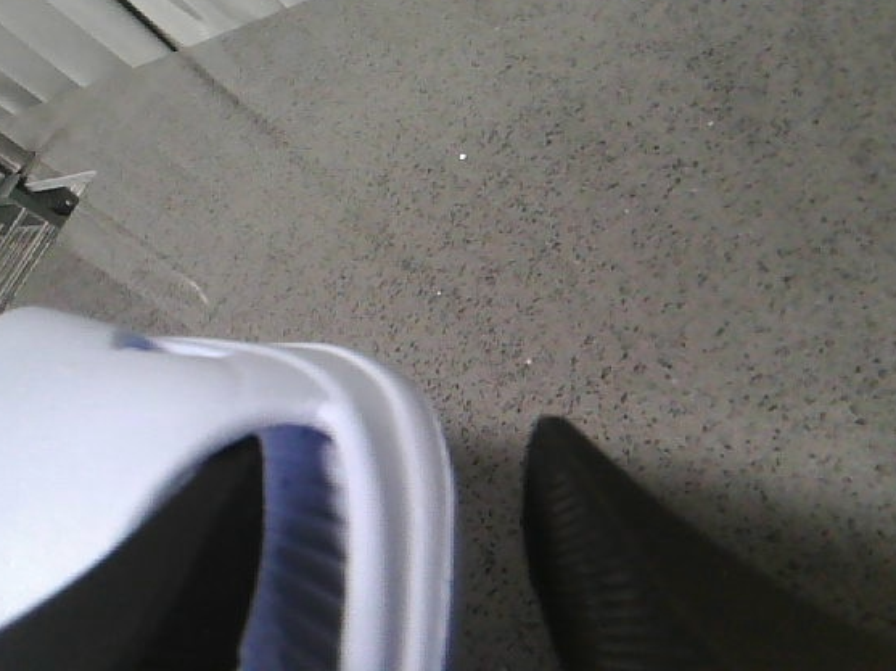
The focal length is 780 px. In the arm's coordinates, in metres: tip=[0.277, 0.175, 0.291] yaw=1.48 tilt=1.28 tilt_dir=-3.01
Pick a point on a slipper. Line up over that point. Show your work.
Slipper: at (84, 446)
Going straight down, the gripper lands at: (399, 482)
Offset right in the picture ~ -0.033 m
Offset up in the picture ~ 0.004 m
Picture right, in the arm's axes = (cos(yaw), sin(yaw)) = (cos(1.48), sin(1.48)) = (0.091, 0.996)
Picture up, in the arm's axes = (-sin(yaw), cos(yaw)) = (-0.996, 0.091)
Move = offset right * picture right + offset up * picture up = -0.033 * (0.091, 0.996) + 0.004 * (-0.996, 0.091) = (-0.007, -0.033) m
Target = tip + move = (0.277, 0.175) + (-0.007, -0.033) = (0.270, 0.142) m
Distance to move = sqrt((-0.007)**2 + (-0.033)**2) = 0.034 m
Already lined up (within 0.02 m)? 0.034 >= 0.02, so no
